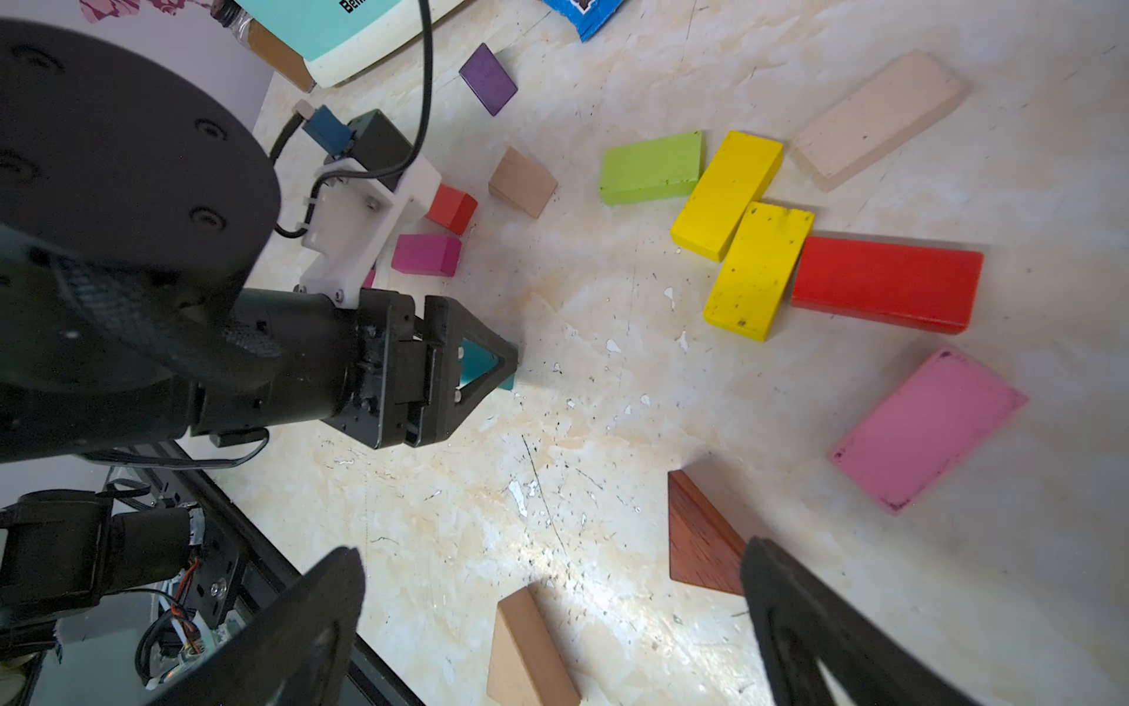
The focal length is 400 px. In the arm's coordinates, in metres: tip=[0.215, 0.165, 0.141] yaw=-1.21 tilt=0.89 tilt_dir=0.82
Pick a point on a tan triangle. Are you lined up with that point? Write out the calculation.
Tan triangle: at (525, 653)
Spot straight below the gripper: (660, 523)
Gap right in the picture ≈ -0.075 m
Gap up in the picture ≈ -0.060 m
Picture right, in the arm's axes = (cos(yaw), sin(yaw)) = (cos(-1.21), sin(-1.21)) = (0.353, -0.936)
Picture up, in the arm's axes = (-sin(yaw), cos(yaw)) = (0.936, 0.353)
Move = gap right × picture right + gap up × picture up = -0.075 × (0.353, -0.936) + (-0.060) × (0.936, 0.353) = (-0.083, 0.049) m
Target = tip + move = (0.215, 0.165) + (-0.083, 0.049) = (0.132, 0.214) m
Length of the move = √((-0.083)² + 0.049²) = 0.096 m
Lined up (within 0.02 m)? 0.096 ≥ 0.02, so no
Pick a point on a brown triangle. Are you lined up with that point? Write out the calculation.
Brown triangle: at (698, 539)
Spot straight below the gripper: (660, 523)
Gap right in the picture ≈ 0.015 m
Gap up in the picture ≈ -0.005 m
Picture right, in the arm's axes = (cos(yaw), sin(yaw)) = (cos(-1.21), sin(-1.21)) = (0.353, -0.936)
Picture up, in the arm's axes = (-sin(yaw), cos(yaw)) = (0.936, 0.353)
Move = gap right × picture right + gap up × picture up = 0.015 × (0.353, -0.936) + (-0.005) × (0.936, 0.353) = (0.001, -0.016) m
Target = tip + move = (0.215, 0.165) + (0.001, -0.016) = (0.216, 0.149) m
Length of the move = √(0.001² + (-0.016)²) = 0.016 m
Lined up (within 0.02 m)? 0.016 < 0.02, so yes
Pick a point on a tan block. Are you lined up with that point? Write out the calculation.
Tan block: at (880, 115)
Spot straight below the gripper: (660, 523)
Gap right in the picture ≈ 0.113 m
Gap up in the picture ≈ 0.169 m
Picture right, in the arm's axes = (cos(yaw), sin(yaw)) = (cos(-1.21), sin(-1.21)) = (0.353, -0.936)
Picture up, in the arm's axes = (-sin(yaw), cos(yaw)) = (0.936, 0.353)
Move = gap right × picture right + gap up × picture up = 0.113 × (0.353, -0.936) + 0.169 × (0.936, 0.353) = (0.198, -0.046) m
Target = tip + move = (0.215, 0.165) + (0.198, -0.046) = (0.413, 0.119) m
Length of the move = √(0.198² + (-0.046)²) = 0.203 m
Lined up (within 0.02 m)? 0.203 ≥ 0.02, so no
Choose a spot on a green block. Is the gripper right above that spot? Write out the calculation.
Green block: at (650, 166)
Spot straight below the gripper: (660, 523)
Gap right in the picture ≈ 0.006 m (measured parallel to the ground, though from here the point appears left of the landing spot)
Gap up in the picture ≈ 0.183 m
Picture right, in the arm's axes = (cos(yaw), sin(yaw)) = (cos(-1.21), sin(-1.21)) = (0.353, -0.936)
Picture up, in the arm's axes = (-sin(yaw), cos(yaw)) = (0.936, 0.353)
Move = gap right × picture right + gap up × picture up = 0.006 × (0.353, -0.936) + 0.183 × (0.936, 0.353) = (0.173, 0.059) m
Target = tip + move = (0.215, 0.165) + (0.173, 0.059) = (0.388, 0.224) m
Length of the move = √(0.173² + 0.059²) = 0.183 m
Lined up (within 0.02 m)? 0.183 ≥ 0.02, so no
